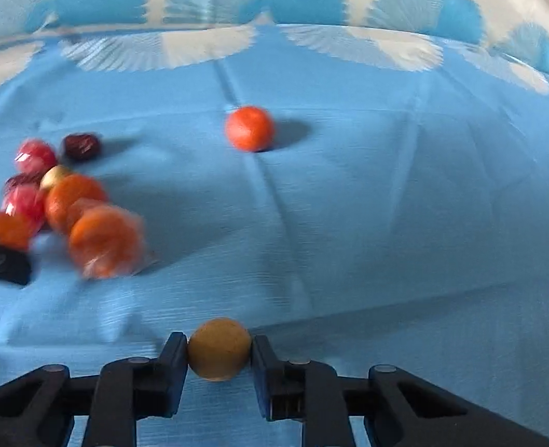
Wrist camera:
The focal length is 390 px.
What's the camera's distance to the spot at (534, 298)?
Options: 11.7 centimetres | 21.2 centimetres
21.2 centimetres

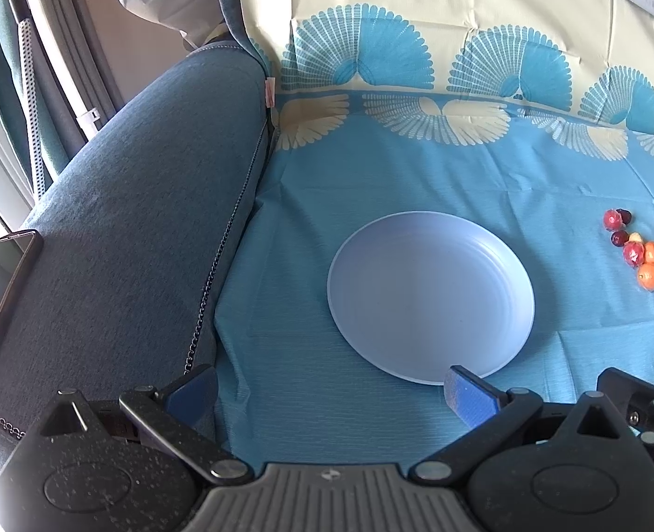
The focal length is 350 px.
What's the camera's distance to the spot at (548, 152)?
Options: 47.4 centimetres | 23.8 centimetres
47.4 centimetres

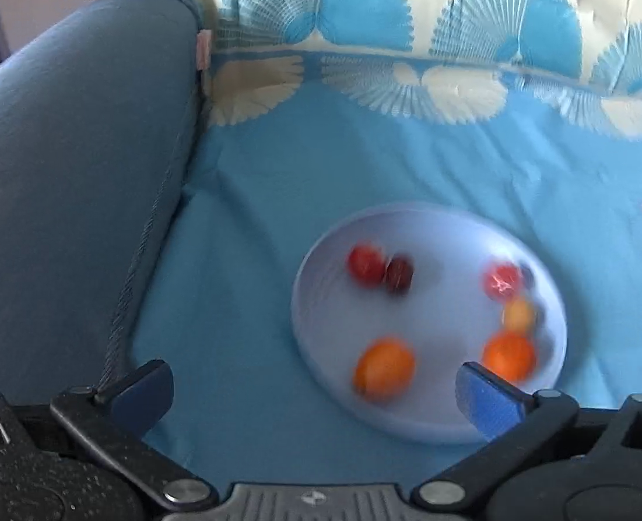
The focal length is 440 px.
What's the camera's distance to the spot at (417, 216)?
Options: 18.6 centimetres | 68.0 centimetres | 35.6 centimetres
35.6 centimetres

